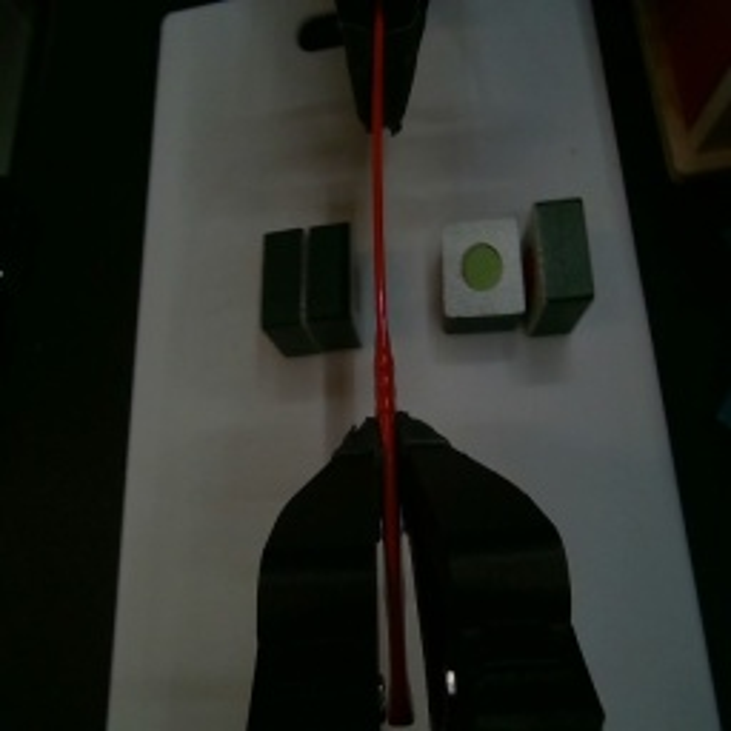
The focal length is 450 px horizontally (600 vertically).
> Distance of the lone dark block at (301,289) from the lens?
Around 192 millimetres.
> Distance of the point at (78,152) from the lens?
Around 266 millimetres.
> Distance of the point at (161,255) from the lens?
Around 244 millimetres.
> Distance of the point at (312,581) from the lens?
Around 71 millimetres.
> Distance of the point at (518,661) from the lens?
Around 67 millimetres.
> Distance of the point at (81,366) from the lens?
Around 235 millimetres.
